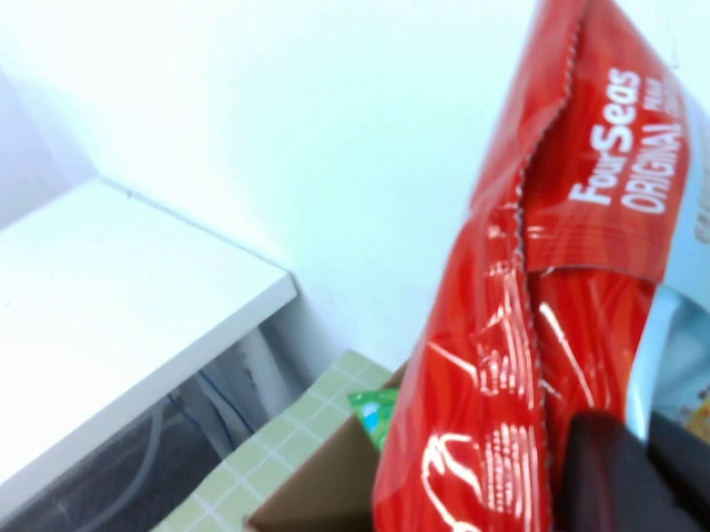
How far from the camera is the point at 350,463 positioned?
480 mm

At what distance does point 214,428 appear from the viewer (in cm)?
137.5

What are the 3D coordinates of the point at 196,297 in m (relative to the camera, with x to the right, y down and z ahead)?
(-0.176, 0.028, 0.790)

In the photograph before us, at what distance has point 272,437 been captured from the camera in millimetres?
676

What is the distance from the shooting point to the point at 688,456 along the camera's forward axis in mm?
97

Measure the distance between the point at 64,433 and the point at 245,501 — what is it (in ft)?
0.644

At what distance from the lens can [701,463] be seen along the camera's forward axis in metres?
0.095

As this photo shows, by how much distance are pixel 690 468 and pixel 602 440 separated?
0.48 inches

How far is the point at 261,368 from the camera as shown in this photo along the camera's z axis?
873mm

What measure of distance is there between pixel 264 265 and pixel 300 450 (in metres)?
0.243

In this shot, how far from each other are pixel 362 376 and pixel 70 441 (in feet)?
0.981

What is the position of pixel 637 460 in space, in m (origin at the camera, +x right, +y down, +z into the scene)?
(0.041, 0.026, 0.095)

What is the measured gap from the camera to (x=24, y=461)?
25.58 inches

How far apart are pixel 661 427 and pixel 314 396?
0.613 metres

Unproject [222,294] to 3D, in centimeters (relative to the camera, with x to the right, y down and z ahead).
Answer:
(-14.5, 2.4, 78.4)

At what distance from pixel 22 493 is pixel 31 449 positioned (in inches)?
1.68

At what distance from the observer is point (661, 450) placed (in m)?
0.100

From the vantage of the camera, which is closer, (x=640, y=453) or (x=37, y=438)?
(x=640, y=453)

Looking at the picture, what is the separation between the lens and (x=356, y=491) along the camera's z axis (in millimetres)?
481
